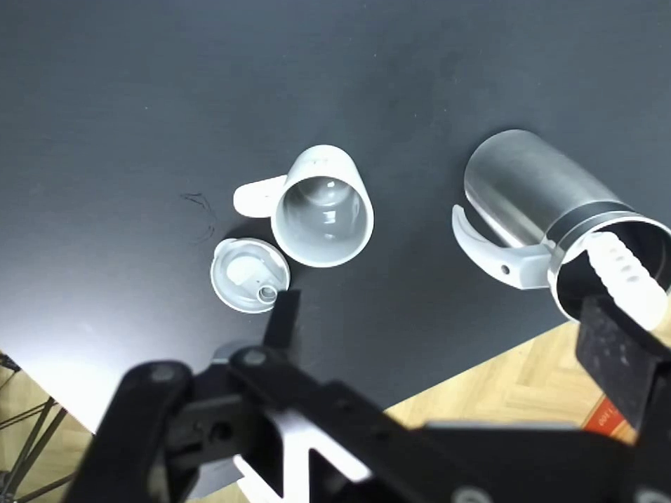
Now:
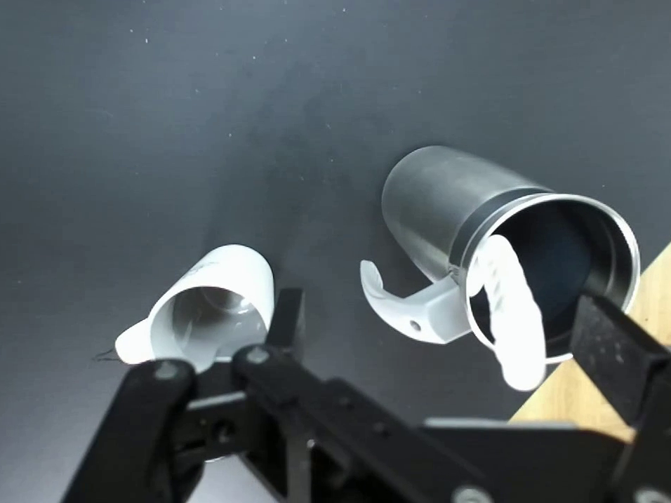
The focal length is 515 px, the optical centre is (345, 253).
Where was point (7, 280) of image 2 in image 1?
[139, 104]
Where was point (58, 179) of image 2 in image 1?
[218, 35]
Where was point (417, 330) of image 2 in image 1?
[505, 273]
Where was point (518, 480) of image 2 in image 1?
on the gripper
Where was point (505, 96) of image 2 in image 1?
[599, 113]
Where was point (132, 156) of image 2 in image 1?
[287, 41]
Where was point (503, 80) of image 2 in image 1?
[604, 99]
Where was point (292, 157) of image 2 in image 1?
[414, 95]
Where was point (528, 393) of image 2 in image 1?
[505, 348]
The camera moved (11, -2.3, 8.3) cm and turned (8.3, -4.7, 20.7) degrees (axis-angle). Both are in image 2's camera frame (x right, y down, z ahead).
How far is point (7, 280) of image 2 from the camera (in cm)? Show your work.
In image 1: (139, 104)
Lens distortion: small
Corrected for the turn = (139, 104) rotated by (-8.3, 4.7, -20.7) degrees = (165, 254)
Shift in x = 165 - 7 = 158 px
Pixels from centre = 165 - 345 = -180 px
Depth = (focal length * move right - pixels from centre * move ahead) / shift = (515 * 11 - (-180) * 8.3) / 158 = (5665 - (-1494)) / 158 = 7159 / 158 = 45.3 cm
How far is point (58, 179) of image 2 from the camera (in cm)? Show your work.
In image 1: (218, 35)
Lens distortion: small
Corrected for the turn = (218, 35) rotated by (-8.3, 4.7, -20.7) degrees = (214, 167)
Shift in x = 214 - 58 = 156 px
Pixels from centre = 214 - 345 = -131 px
Depth = (focal length * move right - pixels from centre * move ahead) / shift = (515 * 11 - (-131) * 8.3) / 156 = (5665 - (-1087.3)) / 156 = 6752.3 / 156 = 43.3 cm
